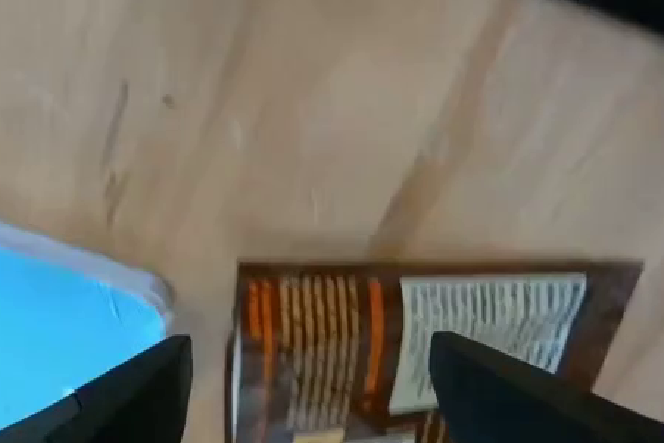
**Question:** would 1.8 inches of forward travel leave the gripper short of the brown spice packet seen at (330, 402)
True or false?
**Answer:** false

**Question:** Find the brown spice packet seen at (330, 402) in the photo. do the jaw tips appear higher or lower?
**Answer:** higher

